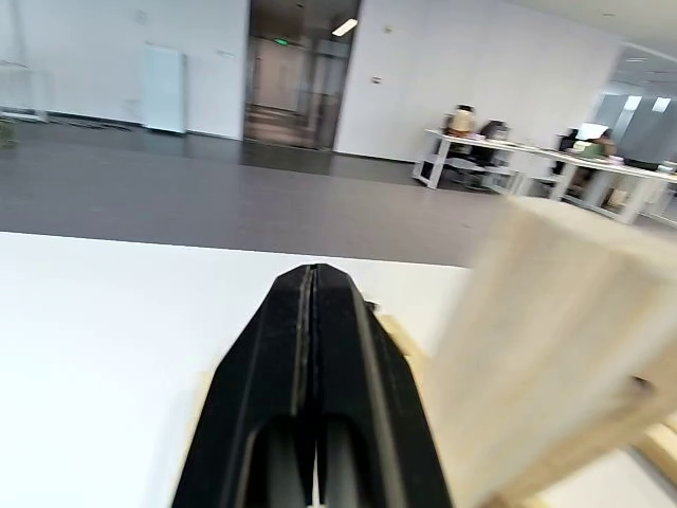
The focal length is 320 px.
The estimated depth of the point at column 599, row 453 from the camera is 144 mm.
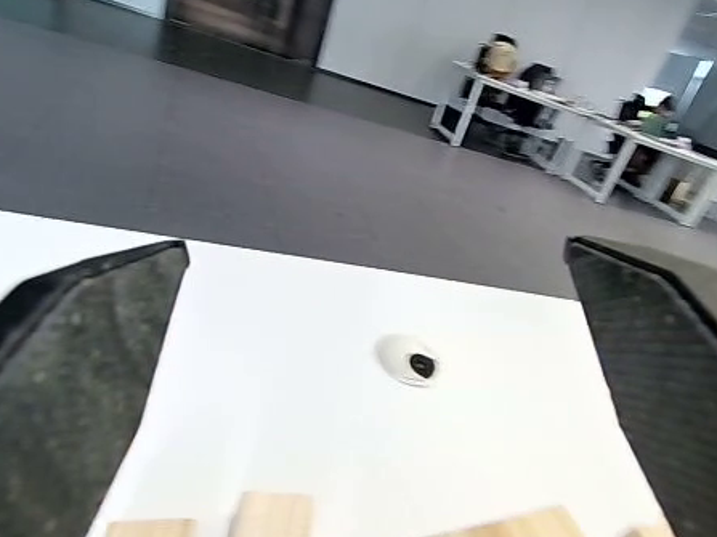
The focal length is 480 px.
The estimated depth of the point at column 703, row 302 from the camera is 58 mm.
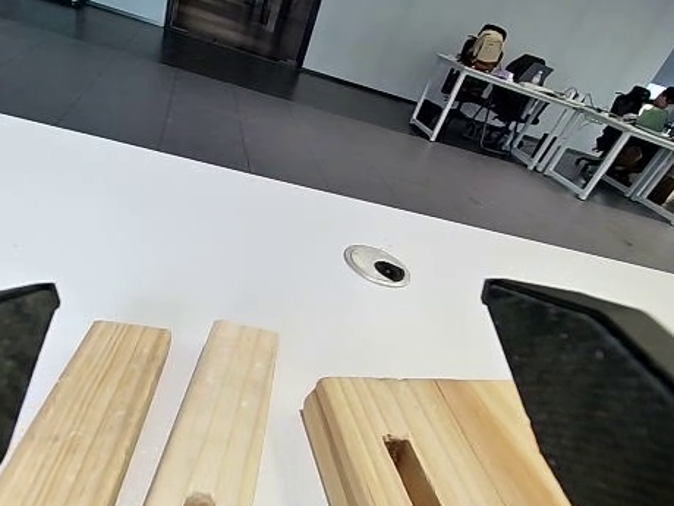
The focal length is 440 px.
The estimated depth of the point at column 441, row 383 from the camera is 240 mm.
